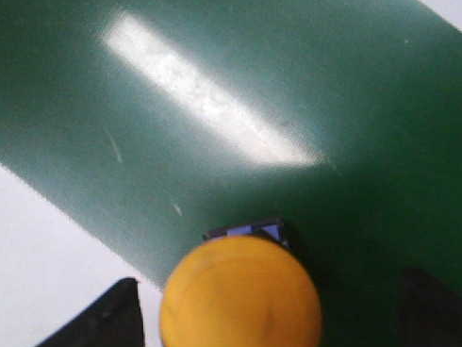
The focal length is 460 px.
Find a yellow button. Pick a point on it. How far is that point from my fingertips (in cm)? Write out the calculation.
Where the fingertips would meet: at (277, 309), depth ≈ 11.7 cm
Yellow button: at (240, 313), depth ≈ 9.5 cm
Ahead = object depth - fingertip depth = 9.5 - 11.7 = -2.2 cm
Right of the fingertips ≈ -0.8 cm
Down from the fingertips ≈ -0.5 cm
Straight-line distance = sqrt(ahead^2 + right^2 + down^2) = sqrt((-2.2)^2 + (-0.8)^2 + (-0.5)^2) = 2.4 cm
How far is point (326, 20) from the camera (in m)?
0.18
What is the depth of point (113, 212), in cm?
18.4
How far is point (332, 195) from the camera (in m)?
0.18
